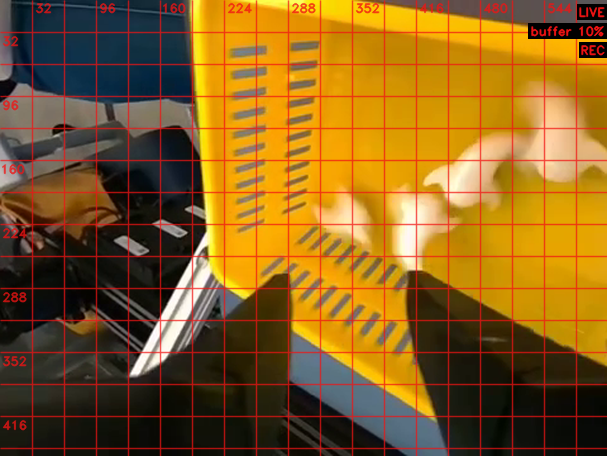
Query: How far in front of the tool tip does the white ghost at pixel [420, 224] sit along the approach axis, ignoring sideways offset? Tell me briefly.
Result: The white ghost at pixel [420, 224] is 50 mm ahead.
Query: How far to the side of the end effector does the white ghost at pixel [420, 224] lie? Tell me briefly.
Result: Estimate: 31 mm right.
